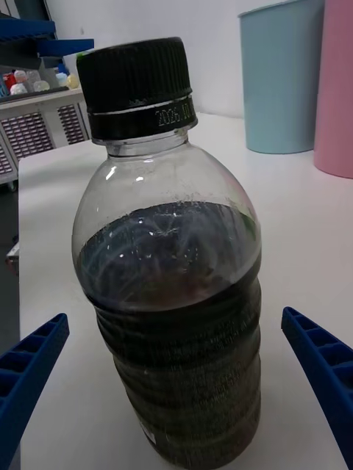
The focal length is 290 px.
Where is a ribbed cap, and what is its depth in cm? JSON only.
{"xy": [132, 76], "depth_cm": 7.0}
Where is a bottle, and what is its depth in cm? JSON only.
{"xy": [169, 258], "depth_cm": 8.1}
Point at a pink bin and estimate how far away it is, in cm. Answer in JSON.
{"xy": [334, 141], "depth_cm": 39.3}
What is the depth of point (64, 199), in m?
0.501
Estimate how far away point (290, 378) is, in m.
0.178
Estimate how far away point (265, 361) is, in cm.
19.0
